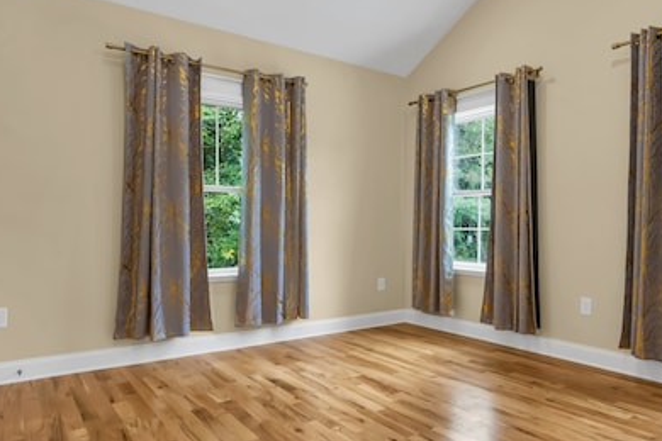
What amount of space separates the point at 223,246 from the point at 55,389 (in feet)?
5.05

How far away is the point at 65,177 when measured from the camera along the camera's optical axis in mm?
3463

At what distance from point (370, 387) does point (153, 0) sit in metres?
3.07

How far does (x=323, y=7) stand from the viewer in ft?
13.5

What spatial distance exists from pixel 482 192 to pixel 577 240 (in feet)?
3.41

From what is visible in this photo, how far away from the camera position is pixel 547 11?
12.5 feet

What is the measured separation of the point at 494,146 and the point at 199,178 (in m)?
2.35

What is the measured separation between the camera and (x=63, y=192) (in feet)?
11.3

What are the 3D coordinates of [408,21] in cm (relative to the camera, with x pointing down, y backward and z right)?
(-179, -448, 71)

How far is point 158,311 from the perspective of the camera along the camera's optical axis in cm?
357

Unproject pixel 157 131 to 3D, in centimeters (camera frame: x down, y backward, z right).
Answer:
(-61, -358, -119)

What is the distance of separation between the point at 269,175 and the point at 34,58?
1727 millimetres

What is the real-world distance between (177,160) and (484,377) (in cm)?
262

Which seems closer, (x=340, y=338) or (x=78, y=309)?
(x=78, y=309)

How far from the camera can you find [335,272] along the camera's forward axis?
4691mm

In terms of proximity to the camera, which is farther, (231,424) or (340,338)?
(340,338)

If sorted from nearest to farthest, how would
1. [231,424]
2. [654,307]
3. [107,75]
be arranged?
[231,424]
[654,307]
[107,75]

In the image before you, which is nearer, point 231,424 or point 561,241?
point 231,424

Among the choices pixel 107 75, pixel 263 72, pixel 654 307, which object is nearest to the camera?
pixel 654 307

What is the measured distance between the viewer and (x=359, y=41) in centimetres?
456

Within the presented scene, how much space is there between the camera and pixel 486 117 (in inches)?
175

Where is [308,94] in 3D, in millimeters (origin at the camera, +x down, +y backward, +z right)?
(-1132, -4535, -191)

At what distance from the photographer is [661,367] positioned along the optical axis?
9.90 feet
